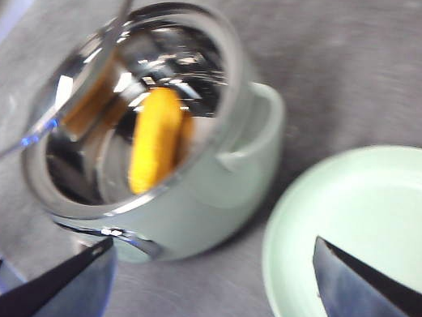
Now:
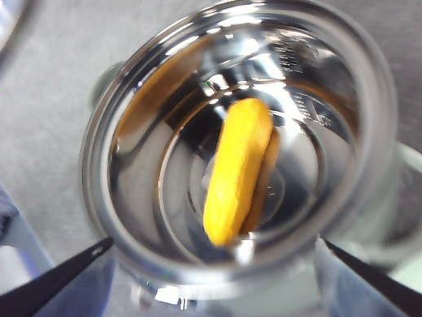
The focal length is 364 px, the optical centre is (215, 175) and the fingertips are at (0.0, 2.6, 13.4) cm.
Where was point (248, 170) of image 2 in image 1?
[163, 140]
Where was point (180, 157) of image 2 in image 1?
[115, 148]
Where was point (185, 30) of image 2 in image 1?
[95, 43]
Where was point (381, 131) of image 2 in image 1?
[236, 73]
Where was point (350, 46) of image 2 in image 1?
[212, 27]
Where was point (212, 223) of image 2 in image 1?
[138, 183]
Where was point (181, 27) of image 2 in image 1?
[90, 41]
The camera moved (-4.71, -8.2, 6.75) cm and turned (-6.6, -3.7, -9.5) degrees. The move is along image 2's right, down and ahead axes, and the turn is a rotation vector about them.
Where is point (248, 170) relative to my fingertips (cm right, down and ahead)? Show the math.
Match in image 1: (163, 140)
Lens distortion: small
With the camera's turn undone = (163, 140) rotated by (6.6, 3.7, 9.5) degrees = (196, 91)
Parallax in y = 91 − 170 = -79 px
Pixels from centre = 91 − 175 = -84 px
Depth = (focal length × move down − pixels from centre × move ahead) ÷ parallax = (364 × (-8.2) − (-84) × 6.75) ÷ (-79) = (-2984.8 − (-567)) ÷ (-79) = -2417.8 ÷ (-79) = 30.6 cm
Right of the camera = (x − centre x) × depth ÷ focal length = (248 − 215) × 30.6 ÷ 364 = 2.8 cm
Down from the camera = (y − centre y) × depth ÷ focal length = (170 − 175) × 30.6 ÷ 364 = -0.4 cm
Offset = (right, down, depth) − fingertips = (2.8, -0.4, 30.6) − (0.0, 2.6, 13.4) = (2.8, -3.0, 17.2) cm
If I closed now, would that point be between the fingertips? no
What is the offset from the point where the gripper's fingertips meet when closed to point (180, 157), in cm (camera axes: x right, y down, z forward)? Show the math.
Match in image 1: (115, 148)
Lens distortion: small
With the camera's turn undone = (115, 148) rotated by (6.6, 3.7, 9.5) degrees = (148, 92)
Parallax in y = 92 − 157 = -65 px
Pixels from centre = 92 − 175 = -83 px
Depth = (focal length × move down − pixels from centre × move ahead) ÷ parallax = (364 × (-8.2) − (-83) × 6.75) ÷ (-65) = (-2984.8 − (-560.25)) ÷ (-65) = -2424.55 ÷ (-65) = 37.3 cm
Right of the camera = (x − centre x) × depth ÷ focal length = (180 − 215) × 37.3 ÷ 364 = -3.6 cm
Down from the camera = (y − centre y) × depth ÷ focal length = (157 − 175) × 37.3 ÷ 364 = -1.8 cm
Offset = (right, down, depth) − fingertips = (-3.6, -1.8, 37.3) − (0.0, 2.6, 13.4) = (-3.6, -4.4, 23.9) cm
If I closed now, would that point be between the fingertips? no
